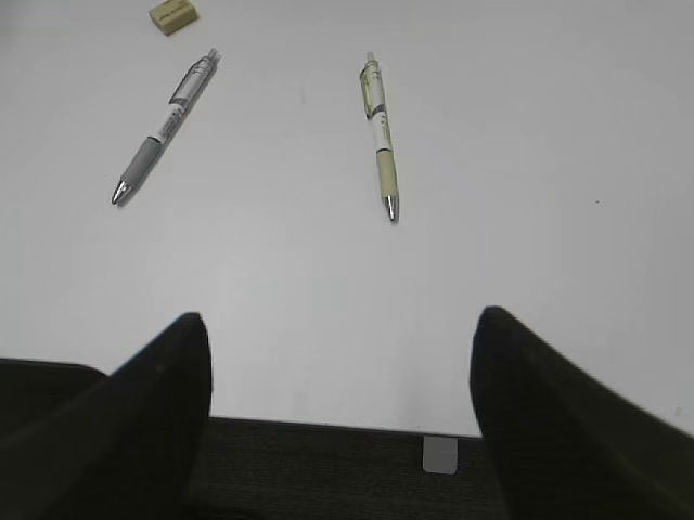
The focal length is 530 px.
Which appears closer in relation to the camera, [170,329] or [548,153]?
[170,329]

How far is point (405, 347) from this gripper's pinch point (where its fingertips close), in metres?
0.210

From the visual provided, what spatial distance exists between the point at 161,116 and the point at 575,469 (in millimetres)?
384

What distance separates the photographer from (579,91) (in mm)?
408

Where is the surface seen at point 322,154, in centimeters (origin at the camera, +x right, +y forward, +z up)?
(-1.9, 38.3, 6.2)

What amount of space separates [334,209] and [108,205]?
0.505 feet

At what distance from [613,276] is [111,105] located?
1.225ft

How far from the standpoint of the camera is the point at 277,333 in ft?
1.075

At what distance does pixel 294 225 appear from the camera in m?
0.359

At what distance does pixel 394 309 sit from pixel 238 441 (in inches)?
30.32

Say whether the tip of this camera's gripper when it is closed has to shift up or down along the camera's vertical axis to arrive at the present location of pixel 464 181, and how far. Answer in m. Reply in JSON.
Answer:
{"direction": "up", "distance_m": 0.066}

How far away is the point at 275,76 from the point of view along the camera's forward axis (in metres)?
0.413

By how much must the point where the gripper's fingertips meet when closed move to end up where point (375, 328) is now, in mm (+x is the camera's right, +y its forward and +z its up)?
(18, 208, -30)

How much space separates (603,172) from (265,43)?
274mm

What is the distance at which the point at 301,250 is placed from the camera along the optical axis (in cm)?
35.1

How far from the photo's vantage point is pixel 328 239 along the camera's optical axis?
35.4 cm

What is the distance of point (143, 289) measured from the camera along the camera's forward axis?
0.340 meters

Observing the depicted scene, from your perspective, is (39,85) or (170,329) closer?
(170,329)

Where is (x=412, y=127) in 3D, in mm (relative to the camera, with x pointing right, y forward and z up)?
(47, 394, 83)

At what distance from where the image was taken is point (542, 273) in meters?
0.345

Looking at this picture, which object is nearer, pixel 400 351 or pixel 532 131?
pixel 400 351

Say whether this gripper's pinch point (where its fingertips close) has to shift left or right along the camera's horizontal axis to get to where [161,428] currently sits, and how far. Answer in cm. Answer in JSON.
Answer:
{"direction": "left", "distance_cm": 3.1}

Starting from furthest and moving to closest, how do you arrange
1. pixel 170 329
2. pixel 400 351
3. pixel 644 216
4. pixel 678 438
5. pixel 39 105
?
pixel 39 105
pixel 644 216
pixel 400 351
pixel 170 329
pixel 678 438

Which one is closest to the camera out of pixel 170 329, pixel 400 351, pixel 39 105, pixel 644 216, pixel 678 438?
pixel 678 438

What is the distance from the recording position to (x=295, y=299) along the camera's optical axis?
13.26 inches

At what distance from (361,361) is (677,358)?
0.190 meters

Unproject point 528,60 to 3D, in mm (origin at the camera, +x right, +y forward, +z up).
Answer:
(141, 421, 141)
